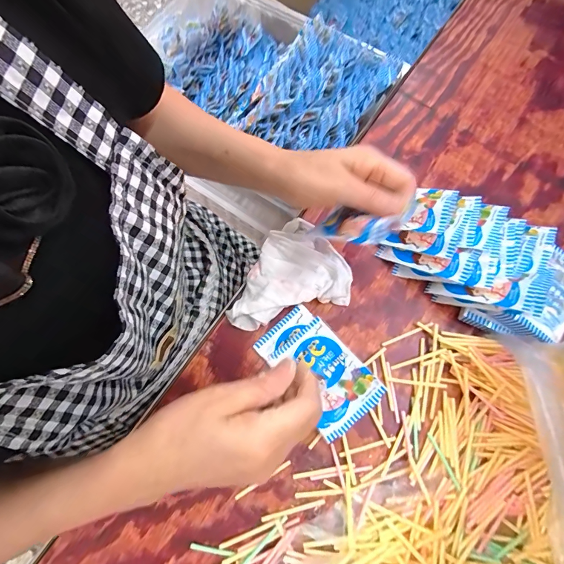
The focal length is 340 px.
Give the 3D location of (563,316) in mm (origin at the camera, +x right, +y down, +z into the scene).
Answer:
(291, 36, 349)

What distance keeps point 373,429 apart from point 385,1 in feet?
3.391

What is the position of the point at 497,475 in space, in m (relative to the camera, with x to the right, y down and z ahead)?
(0.208, 0.187, 0.328)

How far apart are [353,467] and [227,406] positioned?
0.186 m

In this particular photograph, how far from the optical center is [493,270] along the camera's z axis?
1.151 ft

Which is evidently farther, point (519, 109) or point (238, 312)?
point (519, 109)

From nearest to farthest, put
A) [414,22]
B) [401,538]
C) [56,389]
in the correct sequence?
[56,389]
[401,538]
[414,22]

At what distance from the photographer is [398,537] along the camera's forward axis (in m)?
0.308

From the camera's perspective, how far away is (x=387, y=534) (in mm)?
312

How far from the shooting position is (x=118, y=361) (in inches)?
7.94

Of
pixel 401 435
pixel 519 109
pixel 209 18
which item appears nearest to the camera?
pixel 401 435

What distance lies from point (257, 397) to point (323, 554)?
0.646 ft

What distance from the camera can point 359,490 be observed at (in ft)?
1.088

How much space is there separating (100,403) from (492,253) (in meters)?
0.384

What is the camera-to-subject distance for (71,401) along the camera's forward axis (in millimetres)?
226

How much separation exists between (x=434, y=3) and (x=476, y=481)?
3.572ft

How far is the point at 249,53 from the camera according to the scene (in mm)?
654

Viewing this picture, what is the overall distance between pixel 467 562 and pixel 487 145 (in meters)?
0.475

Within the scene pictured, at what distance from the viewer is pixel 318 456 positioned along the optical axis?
34.5 cm

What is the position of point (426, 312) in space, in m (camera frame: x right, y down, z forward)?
(0.166, 0.036, 0.391)

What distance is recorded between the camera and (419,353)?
374 mm

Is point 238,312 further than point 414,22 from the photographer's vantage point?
No
